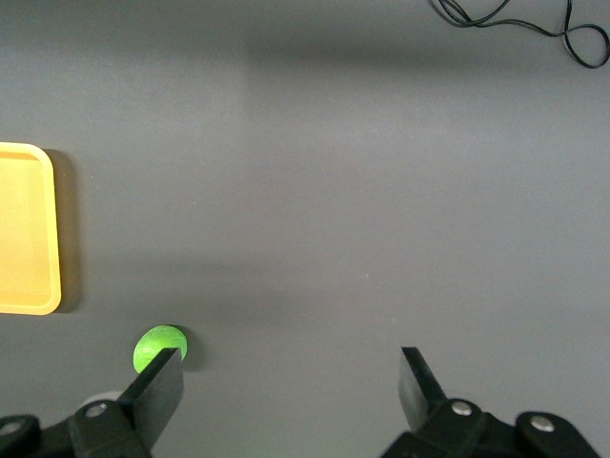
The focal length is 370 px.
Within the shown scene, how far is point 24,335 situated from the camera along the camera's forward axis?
61.7 cm

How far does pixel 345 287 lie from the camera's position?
0.593 meters

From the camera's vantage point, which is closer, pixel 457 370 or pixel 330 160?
pixel 330 160

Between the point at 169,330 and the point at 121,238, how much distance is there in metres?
0.166

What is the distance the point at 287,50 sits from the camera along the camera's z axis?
1.737 feet

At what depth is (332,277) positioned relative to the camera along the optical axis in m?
0.590

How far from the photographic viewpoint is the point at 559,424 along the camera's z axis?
3.69 inches

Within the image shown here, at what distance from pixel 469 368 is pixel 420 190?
31.4 cm

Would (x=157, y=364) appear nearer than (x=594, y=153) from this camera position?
Yes

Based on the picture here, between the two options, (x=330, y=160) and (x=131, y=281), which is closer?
(x=330, y=160)

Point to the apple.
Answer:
(152, 347)

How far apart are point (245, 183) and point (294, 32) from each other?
22.8 centimetres

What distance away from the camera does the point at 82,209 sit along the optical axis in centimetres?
57.6

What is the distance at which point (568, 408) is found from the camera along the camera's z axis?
24.65 inches

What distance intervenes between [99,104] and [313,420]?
24.26 inches

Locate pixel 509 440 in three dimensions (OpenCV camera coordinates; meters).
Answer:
(0.054, 0.056, 0.098)

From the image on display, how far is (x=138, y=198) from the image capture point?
572mm

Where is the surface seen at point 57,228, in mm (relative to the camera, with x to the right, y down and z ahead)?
(-398, -3, 582)
